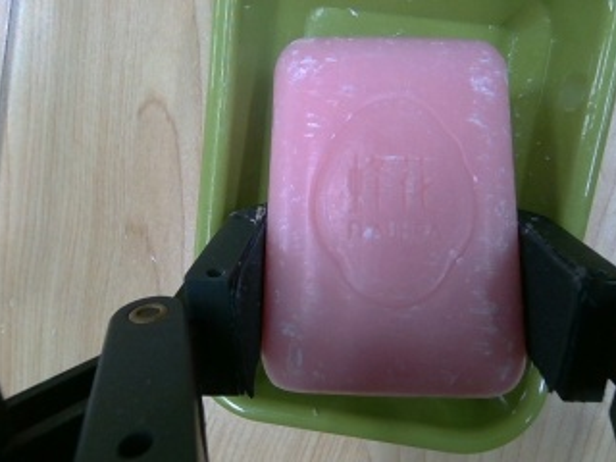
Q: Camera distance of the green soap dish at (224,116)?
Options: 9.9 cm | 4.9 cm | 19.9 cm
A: 9.9 cm
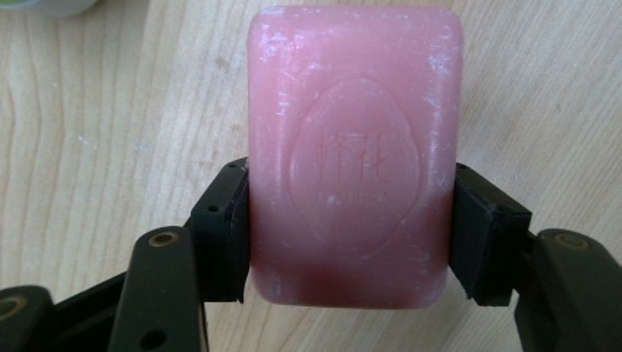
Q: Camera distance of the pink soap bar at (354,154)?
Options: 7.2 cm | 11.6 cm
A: 7.2 cm
